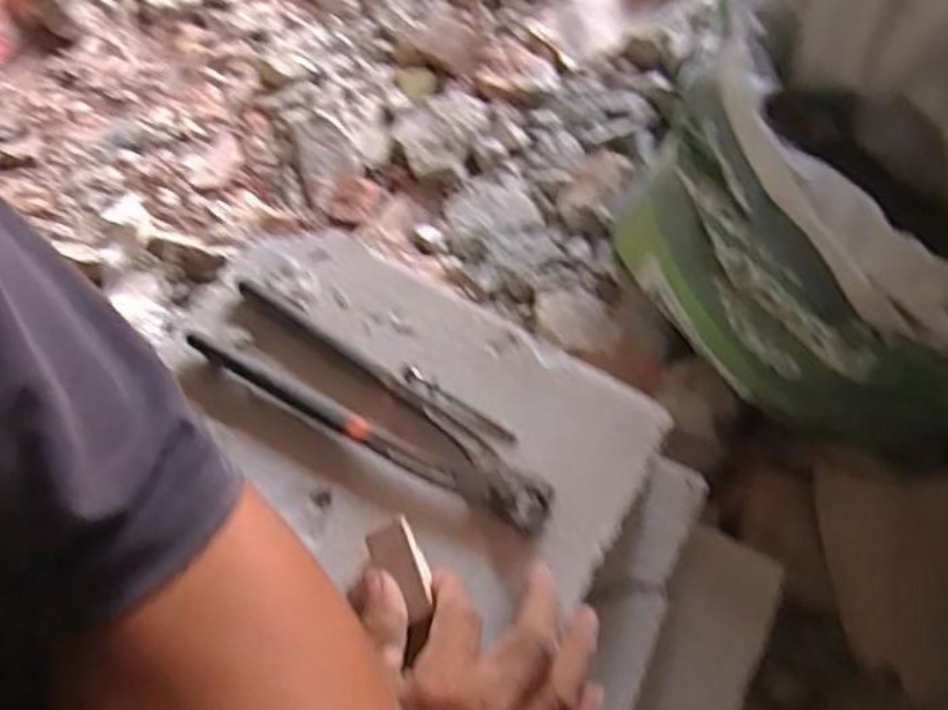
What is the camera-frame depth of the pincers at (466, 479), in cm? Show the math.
Edge pixels: (188, 330), (536, 534)
True size parallel to the image plane ≈ 21.7 cm
Apparent size = √((536 - 188)² + (534 - 330)²) = 403 px
Focal length ≈ 800 px
Distance from the camera = focal length × true size / apparent size = 800 × 21.7 / 403 = 43.1 cm
